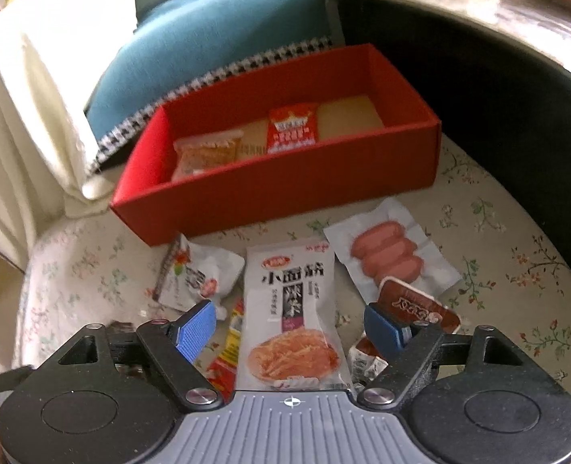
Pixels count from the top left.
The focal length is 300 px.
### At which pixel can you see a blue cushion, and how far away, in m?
x=211, y=34, 0.32 meters

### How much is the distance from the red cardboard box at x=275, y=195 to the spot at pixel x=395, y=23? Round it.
Approximately 0.22 meters.

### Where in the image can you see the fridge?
Fridge not found.

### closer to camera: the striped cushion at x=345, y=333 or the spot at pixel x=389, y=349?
No striped cushion in view.

